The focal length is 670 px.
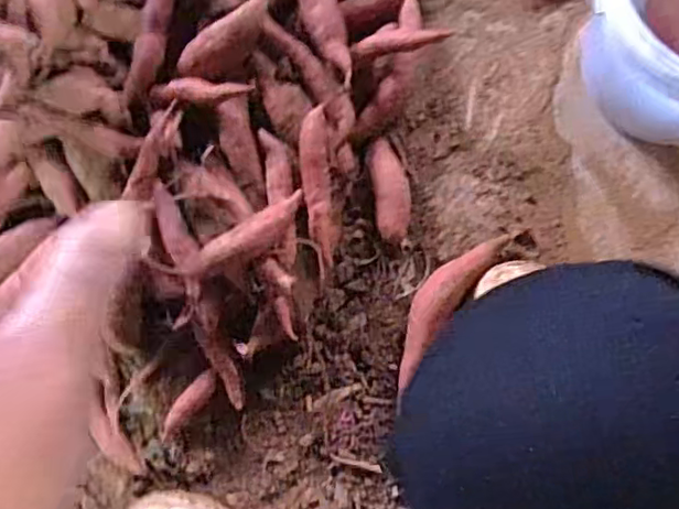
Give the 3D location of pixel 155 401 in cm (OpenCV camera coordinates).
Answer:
(-18.4, 14.8, 68.4)

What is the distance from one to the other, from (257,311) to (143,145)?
18.7cm

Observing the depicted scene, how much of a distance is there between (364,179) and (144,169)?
0.210 metres

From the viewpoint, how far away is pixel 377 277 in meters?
0.674

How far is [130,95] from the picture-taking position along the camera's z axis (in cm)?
65.4

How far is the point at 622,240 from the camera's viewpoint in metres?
0.651

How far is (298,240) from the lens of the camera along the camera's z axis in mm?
651

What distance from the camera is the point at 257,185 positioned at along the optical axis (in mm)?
667

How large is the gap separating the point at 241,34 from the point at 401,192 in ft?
0.710

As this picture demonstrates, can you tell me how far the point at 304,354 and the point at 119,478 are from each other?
242 mm

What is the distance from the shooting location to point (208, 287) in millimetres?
631

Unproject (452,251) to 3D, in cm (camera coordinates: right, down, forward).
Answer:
(11.4, -0.3, 67.2)

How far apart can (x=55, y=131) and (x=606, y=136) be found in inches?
21.36

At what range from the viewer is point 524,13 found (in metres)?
0.703

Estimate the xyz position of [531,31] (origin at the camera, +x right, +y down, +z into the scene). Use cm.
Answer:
(20.2, -23.4, 69.7)

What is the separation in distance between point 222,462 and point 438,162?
37.5 cm

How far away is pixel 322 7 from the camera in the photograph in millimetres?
656

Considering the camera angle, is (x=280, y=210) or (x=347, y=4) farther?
(x=347, y=4)

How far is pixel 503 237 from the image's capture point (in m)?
0.663
